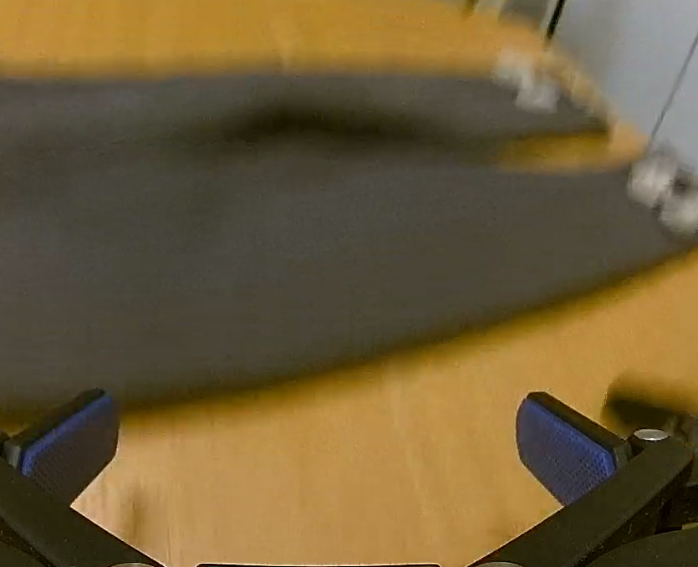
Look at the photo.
From where the picture was taken, the point at (643, 198) is about 33 cm away.
The distance between the lens and the table seen at (313, 471) is 18 cm.
The point at (206, 475) sits 17 cm from the camera.
The point at (643, 198) and the point at (333, 288) sit about 21 cm from each other.
Comparing the point at (67, 477) with the point at (430, 257), the nearer to the camera is the point at (67, 477).
